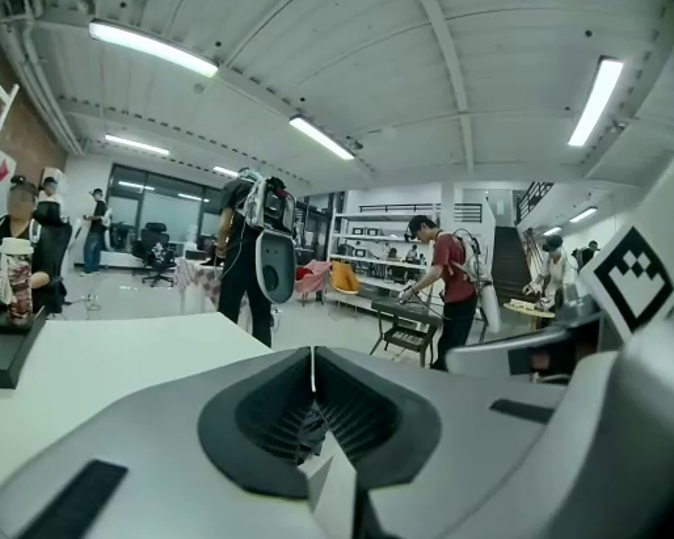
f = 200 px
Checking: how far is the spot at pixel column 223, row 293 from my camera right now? That's 1159 mm.
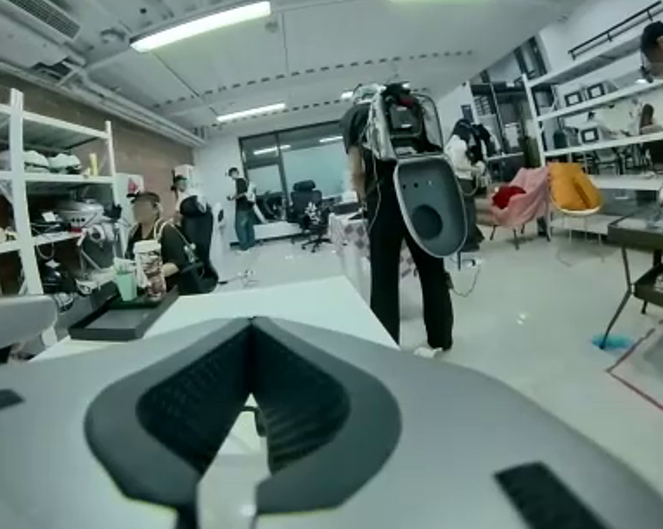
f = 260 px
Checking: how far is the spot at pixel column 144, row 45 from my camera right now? That's 1212 mm.
